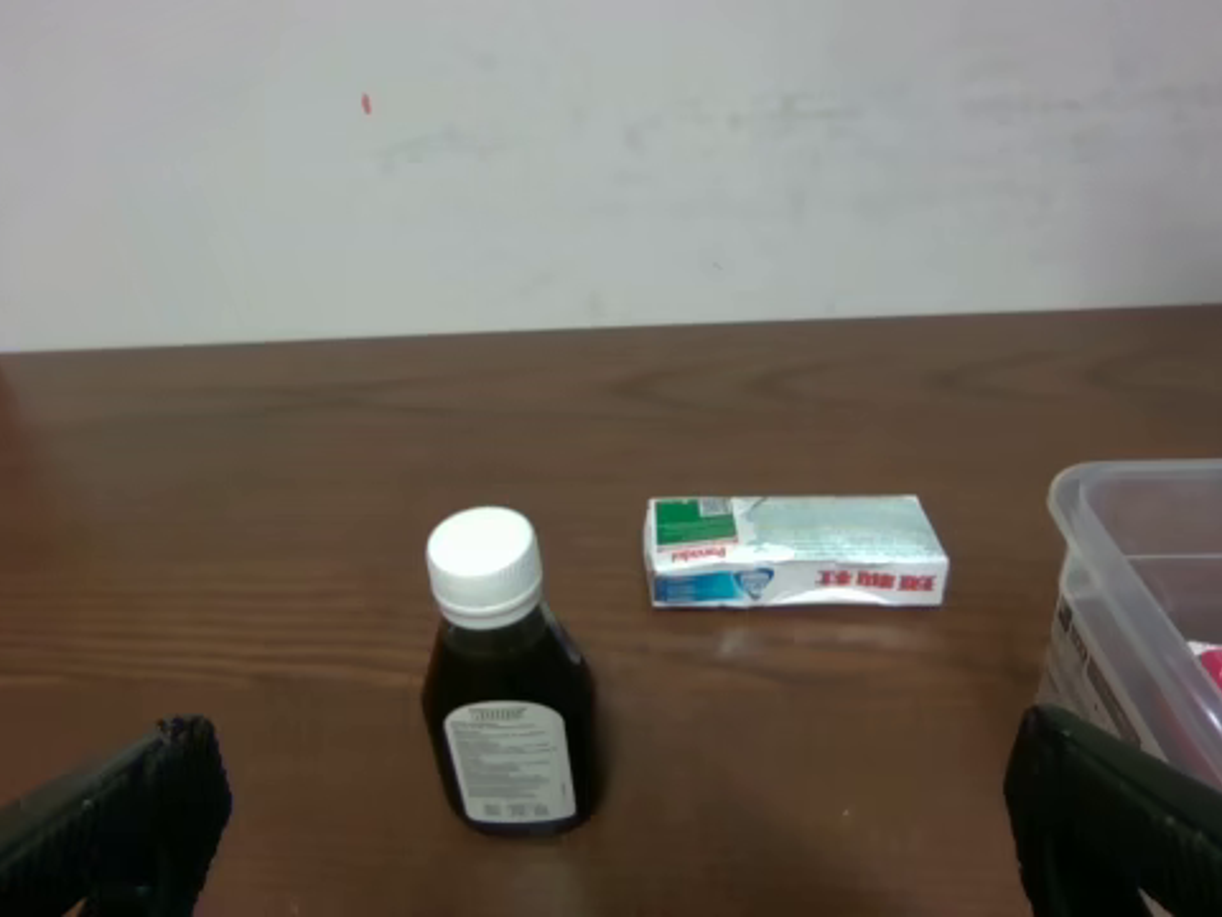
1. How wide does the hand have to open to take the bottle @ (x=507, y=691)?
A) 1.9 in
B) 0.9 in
A) 1.9 in
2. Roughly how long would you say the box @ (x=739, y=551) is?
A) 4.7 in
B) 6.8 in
A) 4.7 in
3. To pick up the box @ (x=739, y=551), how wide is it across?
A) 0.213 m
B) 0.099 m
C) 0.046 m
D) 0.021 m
C) 0.046 m
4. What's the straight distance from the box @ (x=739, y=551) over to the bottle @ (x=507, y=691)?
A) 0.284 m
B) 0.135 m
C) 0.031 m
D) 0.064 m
B) 0.135 m
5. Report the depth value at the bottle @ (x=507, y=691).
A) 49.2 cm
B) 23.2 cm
B) 23.2 cm
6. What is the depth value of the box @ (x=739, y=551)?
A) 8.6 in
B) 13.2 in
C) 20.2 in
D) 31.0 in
B) 13.2 in
